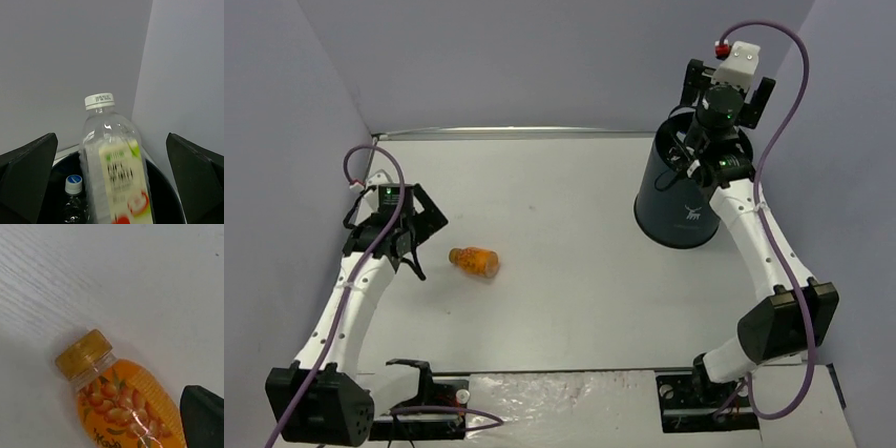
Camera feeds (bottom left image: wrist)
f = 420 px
Depth estimate for the point at (186, 373), please.
Answer: I'd say 350 millimetres.
What distance separates the point at (59, 272) from the point at (105, 250)?
Answer: Just about 40 millimetres.
Less than 140 millimetres between the lens and the point at (142, 326)? (Y/N)
Answer: N
If I'm looking through this camera, how far away is the orange-filled bottle at (131, 429)?
Answer: Somewhere near 266 millimetres.
Estimate the distance between the camera and the point at (105, 250).
Answer: Maybe 319 millimetres.
How far off is the point at (105, 300) from whoever took this picture?
Answer: Somewhere near 322 millimetres.
How far is it from the point at (223, 299) over to the orange-filled bottle at (131, 429)?
Answer: Estimated: 150 millimetres.
